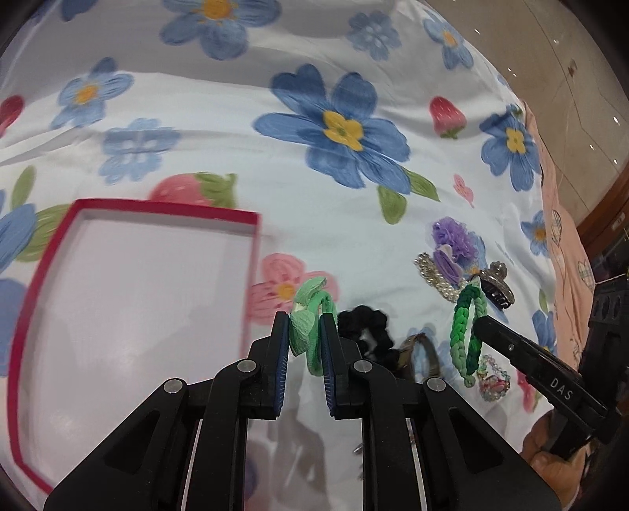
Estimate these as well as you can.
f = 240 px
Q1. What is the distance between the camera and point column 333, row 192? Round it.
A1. 0.28 m

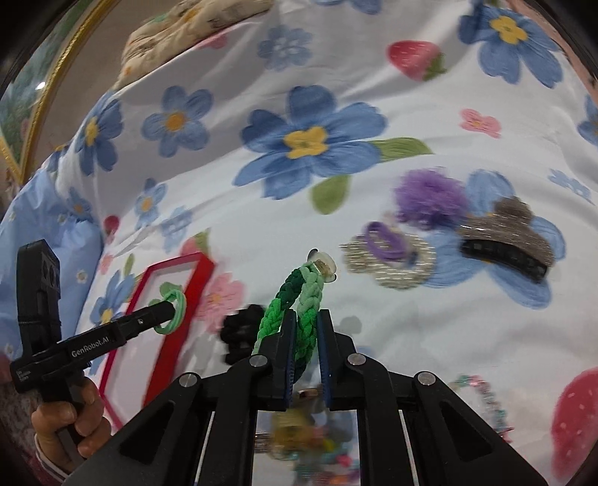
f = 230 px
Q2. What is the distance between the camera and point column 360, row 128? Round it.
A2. 0.34 m

